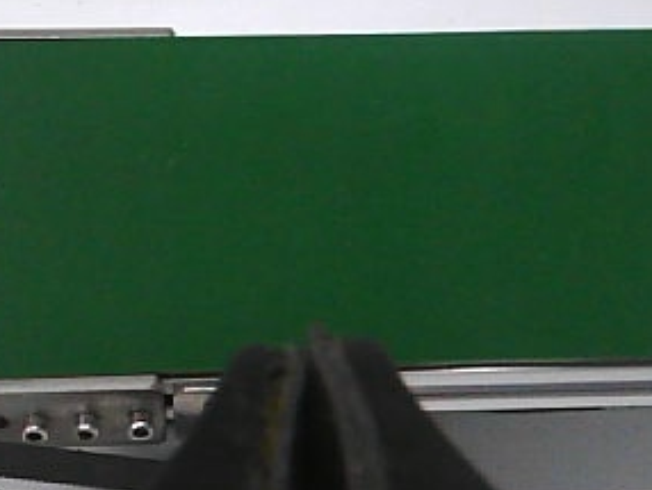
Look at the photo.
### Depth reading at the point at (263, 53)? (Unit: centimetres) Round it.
The z-distance from the camera to the point at (263, 53) is 40cm.

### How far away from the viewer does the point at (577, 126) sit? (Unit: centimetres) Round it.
In this image, the depth of the point at (577, 126) is roughly 38cm.

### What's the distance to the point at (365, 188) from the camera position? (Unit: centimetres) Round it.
The point at (365, 188) is at a depth of 36cm.

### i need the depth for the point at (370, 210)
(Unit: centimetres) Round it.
Judging by eye, the point at (370, 210) is 36cm from the camera.

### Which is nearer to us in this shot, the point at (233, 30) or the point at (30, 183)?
Weighing the point at (233, 30) against the point at (30, 183) for camera distance, the nearer is the point at (30, 183).

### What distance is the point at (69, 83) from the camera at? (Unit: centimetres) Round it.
The estimated depth of the point at (69, 83) from the camera is 39cm.

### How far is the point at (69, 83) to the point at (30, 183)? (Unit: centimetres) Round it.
The 3D distance between the point at (69, 83) and the point at (30, 183) comes to 5cm.

